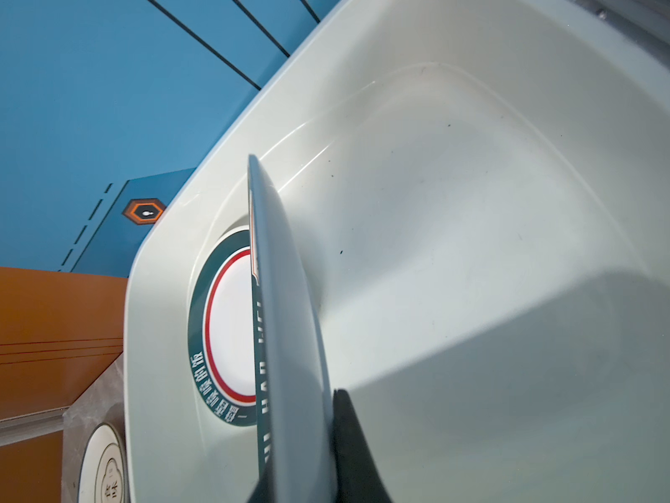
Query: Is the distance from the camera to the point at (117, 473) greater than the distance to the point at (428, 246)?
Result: yep
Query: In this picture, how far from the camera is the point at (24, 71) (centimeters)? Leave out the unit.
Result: 17.8
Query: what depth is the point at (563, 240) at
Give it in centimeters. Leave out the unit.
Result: 18.6
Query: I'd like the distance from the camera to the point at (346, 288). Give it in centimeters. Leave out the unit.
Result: 27.2
